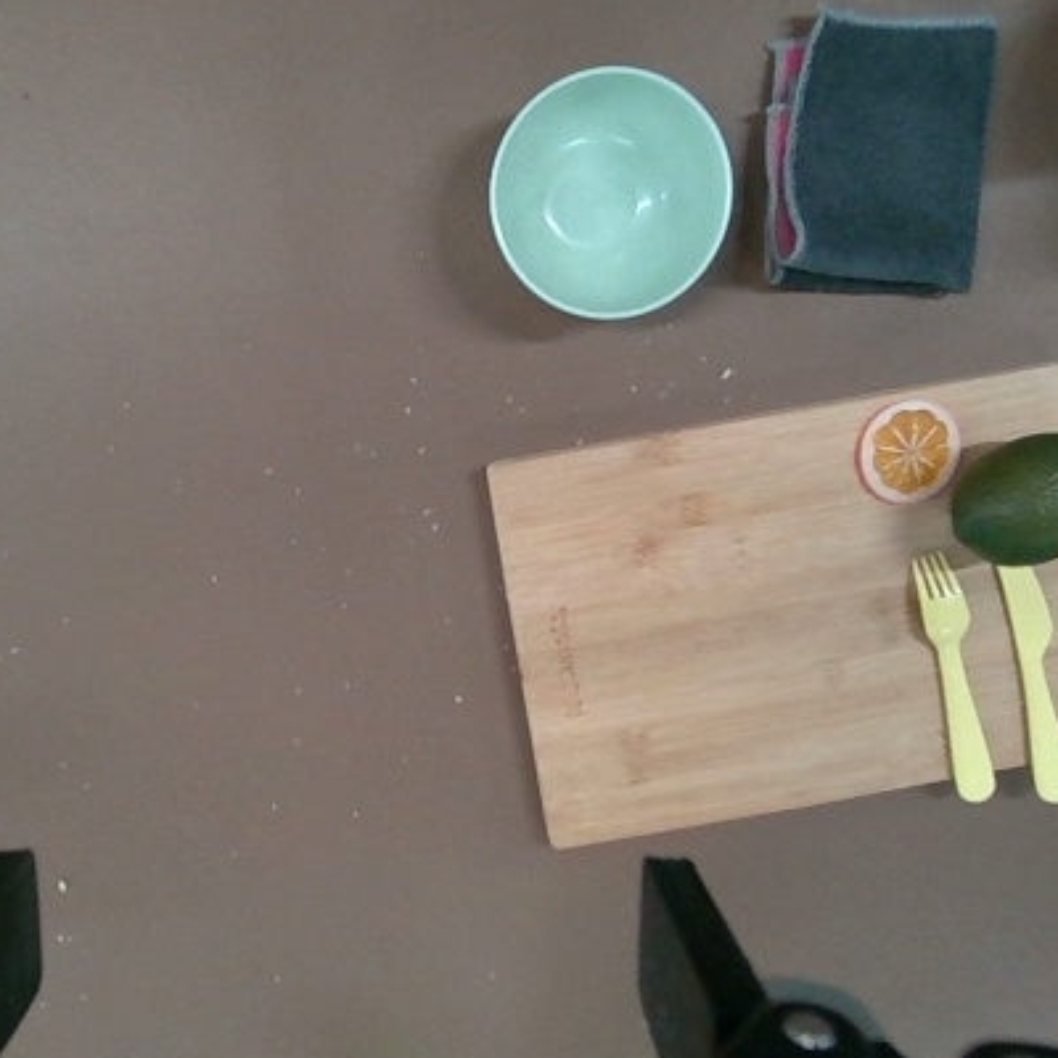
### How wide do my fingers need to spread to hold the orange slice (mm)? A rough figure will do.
58

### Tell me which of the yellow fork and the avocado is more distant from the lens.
yellow fork

